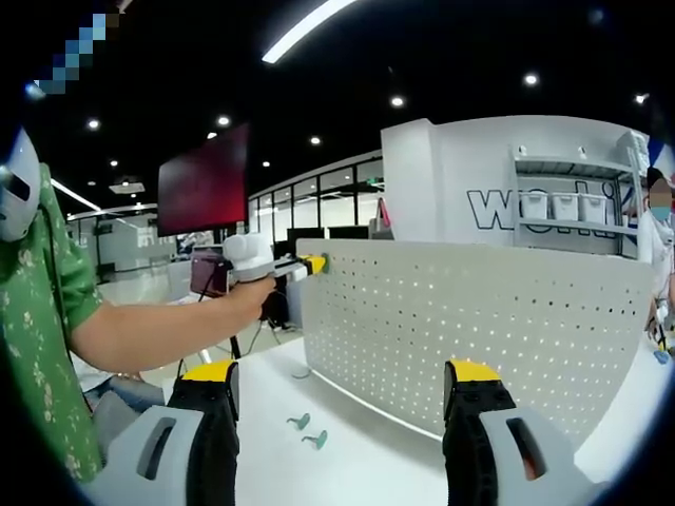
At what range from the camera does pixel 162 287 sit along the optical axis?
3.846 metres

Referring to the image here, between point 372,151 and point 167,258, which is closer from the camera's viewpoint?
point 372,151

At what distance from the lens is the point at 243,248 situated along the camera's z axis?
303 mm

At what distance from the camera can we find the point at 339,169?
14.210 feet

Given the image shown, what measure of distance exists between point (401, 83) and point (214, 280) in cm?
299.1

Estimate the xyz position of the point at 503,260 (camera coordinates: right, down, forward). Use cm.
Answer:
(20.2, 0.0, 22.5)

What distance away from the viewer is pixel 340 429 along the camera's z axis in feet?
1.182

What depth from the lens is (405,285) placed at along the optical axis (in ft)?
1.106

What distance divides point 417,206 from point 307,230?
151.9cm

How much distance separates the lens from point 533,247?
5.758 ft

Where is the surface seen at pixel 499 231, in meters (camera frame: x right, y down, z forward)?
(1.789, -0.337, 2.056)

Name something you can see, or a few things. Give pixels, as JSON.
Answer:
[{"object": "tabletop", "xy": [359, 464]}]

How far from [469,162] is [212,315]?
286.6cm

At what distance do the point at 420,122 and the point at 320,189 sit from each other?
2885 millimetres

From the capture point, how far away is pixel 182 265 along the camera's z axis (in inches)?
127.78

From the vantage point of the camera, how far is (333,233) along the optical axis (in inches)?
162.85

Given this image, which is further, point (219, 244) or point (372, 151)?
point (372, 151)

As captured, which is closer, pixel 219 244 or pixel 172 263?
pixel 219 244
